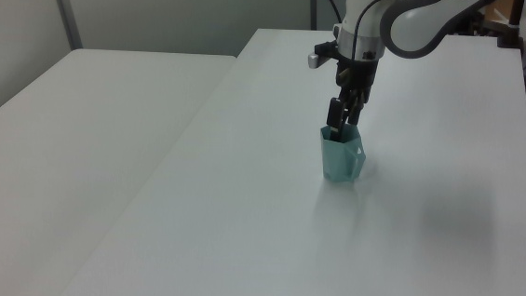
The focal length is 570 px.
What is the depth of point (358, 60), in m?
1.061
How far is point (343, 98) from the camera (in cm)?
109.2
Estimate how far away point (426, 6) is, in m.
0.883
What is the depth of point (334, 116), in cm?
113.1
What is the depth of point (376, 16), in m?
0.997
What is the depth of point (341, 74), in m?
1.092
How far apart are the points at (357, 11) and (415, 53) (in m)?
0.142
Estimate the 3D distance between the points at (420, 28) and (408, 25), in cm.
1.9
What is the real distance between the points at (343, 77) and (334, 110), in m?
0.064
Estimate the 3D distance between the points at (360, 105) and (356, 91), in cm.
6.5
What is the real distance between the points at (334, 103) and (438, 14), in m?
0.266
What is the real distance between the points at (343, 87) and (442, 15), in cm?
25.7
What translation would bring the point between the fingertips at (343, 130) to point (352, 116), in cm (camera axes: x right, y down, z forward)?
2.1, -3.1, 1.7
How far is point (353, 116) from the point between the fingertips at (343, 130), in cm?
4.2
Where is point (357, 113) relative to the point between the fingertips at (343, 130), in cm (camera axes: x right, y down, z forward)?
2.9, -3.8, 0.6
